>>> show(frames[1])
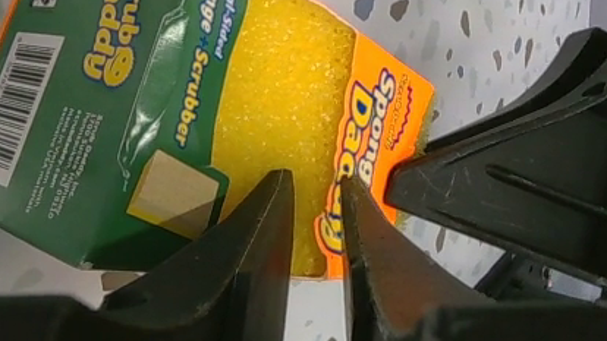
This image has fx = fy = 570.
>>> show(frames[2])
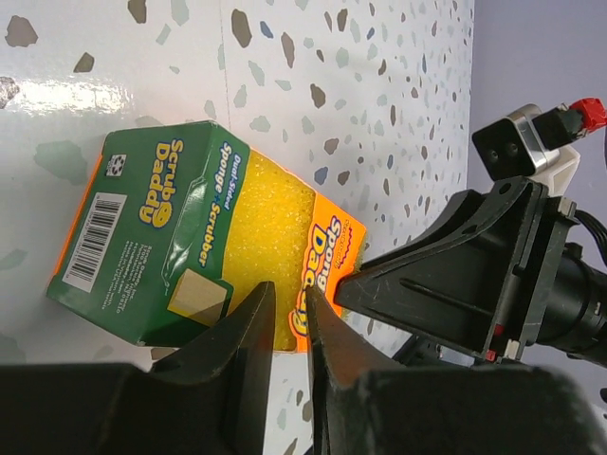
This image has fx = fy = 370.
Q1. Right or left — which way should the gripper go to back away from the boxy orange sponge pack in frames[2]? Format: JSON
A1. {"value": "right"}

